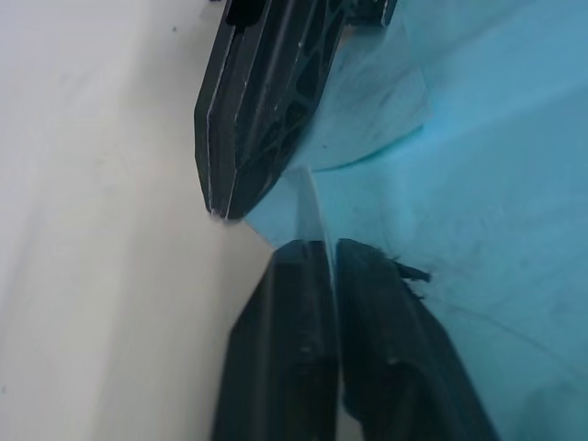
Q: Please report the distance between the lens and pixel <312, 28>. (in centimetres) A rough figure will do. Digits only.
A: 9
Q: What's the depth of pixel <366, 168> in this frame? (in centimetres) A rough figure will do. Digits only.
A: 11
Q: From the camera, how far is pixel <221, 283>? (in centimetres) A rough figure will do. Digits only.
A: 10
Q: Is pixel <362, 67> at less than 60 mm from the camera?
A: no
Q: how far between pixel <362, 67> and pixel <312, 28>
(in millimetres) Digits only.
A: 30
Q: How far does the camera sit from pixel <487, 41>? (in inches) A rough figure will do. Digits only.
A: 4
